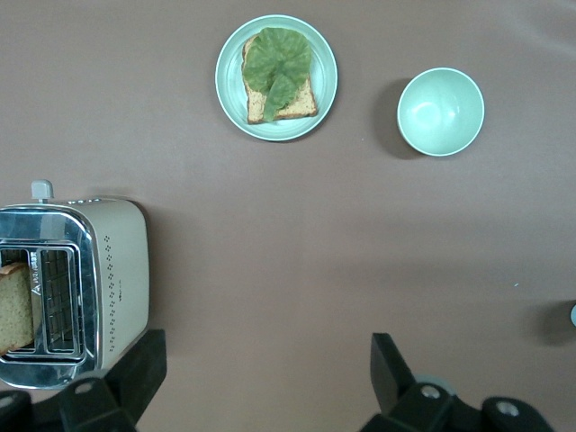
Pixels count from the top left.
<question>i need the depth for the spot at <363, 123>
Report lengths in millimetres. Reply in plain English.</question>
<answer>The spot at <363, 123> sits 596 millimetres from the camera.</answer>
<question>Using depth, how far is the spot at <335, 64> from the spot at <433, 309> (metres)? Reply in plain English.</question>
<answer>The vector from the spot at <335, 64> to the spot at <433, 309> has a length of 0.460 metres.</answer>
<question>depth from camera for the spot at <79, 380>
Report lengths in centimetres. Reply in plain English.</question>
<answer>Seen from the camera, the spot at <79, 380> lies at a depth of 10.7 centimetres.</answer>
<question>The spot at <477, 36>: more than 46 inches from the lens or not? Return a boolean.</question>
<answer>False</answer>
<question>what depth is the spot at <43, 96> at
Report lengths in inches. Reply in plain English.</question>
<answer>Seen from the camera, the spot at <43, 96> lies at a depth of 23.4 inches.</answer>
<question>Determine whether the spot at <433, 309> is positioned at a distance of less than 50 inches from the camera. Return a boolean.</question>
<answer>True</answer>
